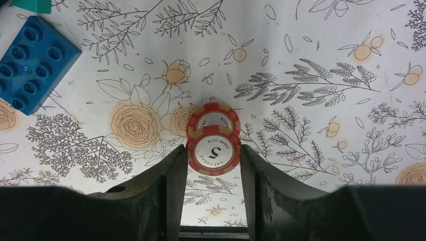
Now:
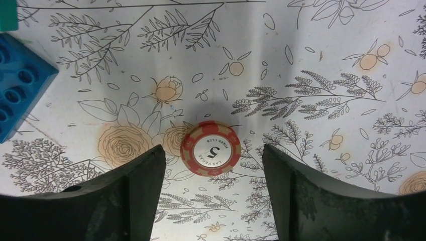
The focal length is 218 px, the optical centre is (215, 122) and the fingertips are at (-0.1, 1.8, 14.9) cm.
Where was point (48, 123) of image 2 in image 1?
[69, 100]
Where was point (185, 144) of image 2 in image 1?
[191, 124]
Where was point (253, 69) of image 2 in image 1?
[255, 56]
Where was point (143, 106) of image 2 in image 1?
[154, 87]
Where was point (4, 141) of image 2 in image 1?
[29, 115]
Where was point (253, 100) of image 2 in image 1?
[255, 85]
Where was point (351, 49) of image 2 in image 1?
[347, 40]
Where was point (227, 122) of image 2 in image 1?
[230, 105]
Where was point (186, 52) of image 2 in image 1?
[195, 38]
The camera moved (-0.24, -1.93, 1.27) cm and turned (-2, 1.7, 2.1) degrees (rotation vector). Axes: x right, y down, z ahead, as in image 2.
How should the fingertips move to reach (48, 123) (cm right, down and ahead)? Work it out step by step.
In image 1: (69, 100)
Lens distortion: small
Corrected for the turn = (69, 100) rotated by (2, -1.7, -2.1) degrees = (58, 97)
Disparity in y = 97 − 123 = -26 px
Pixels from centre = 97 − 122 = -25 px
Depth = (focal length × move down − pixels from centre × move ahead) / disparity = (218 × (-1.93) − (-25) × 1.27) / (-26) = (-420.74 − (-31.75)) / (-26) = -388.99 / (-26) = 15.0 cm
Right of the camera = (x − centre x) × depth / focal length = (48 − 215) × 15.0 / 218 = -11.5 cm
Down from the camera = (y − centre y) × depth / focal length = (123 − 122) × 15.0 / 218 = 0.1 cm
From the fingertips = (right, down, depth) − fingertips = (-11.5, 0.1, 15.0) − (-0.1, 1.8, 14.9) = (-11.4, -1.7, 0.1) cm
Between the fingers? no
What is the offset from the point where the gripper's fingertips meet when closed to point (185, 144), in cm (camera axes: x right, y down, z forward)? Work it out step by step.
In image 1: (191, 124)
Lens distortion: small
Corrected for the turn = (191, 124) rotated by (2, -1.7, -2.1) degrees = (184, 117)
Disparity in y = 117 − 144 = -27 px
Pixels from centre = 117 − 122 = -5 px
Depth = (focal length × move down − pixels from centre × move ahead) / disparity = (218 × (-1.93) − (-5) × 1.27) / (-27) = (-420.74 − (-6.35)) / (-27) = -414.39 / (-27) = 15.3 cm
Right of the camera = (x − centre x) × depth / focal length = (185 − 215) × 15.3 / 218 = -2.1 cm
Down from the camera = (y − centre y) × depth / focal length = (144 − 122) × 15.3 / 218 = 1.5 cm
From the fingertips = (right, down, depth) − fingertips = (-2.1, 1.5, 15.3) − (-0.1, 1.8, 14.9) = (-2.0, -0.3, 0.4) cm
Between the fingers? maybe
